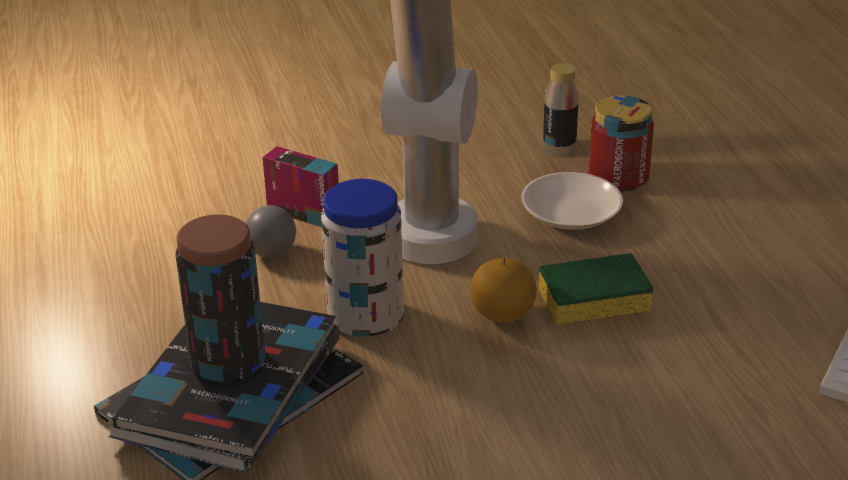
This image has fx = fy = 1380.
The camera's distance to the jar at (220, 297) comes out to 1.27 metres.
The distance from the camera to the box at (298, 183) is 1.61 metres.
The bowl at (571, 200) and the jar at (220, 297) sit about 0.54 metres from each other.
The depth of the bowl at (571, 200) is 1.66 metres.
The distance from the camera to the spot at (312, 233) is 1.62 metres.
The spot at (504, 309) lies at roughly 1.43 metres from the camera.
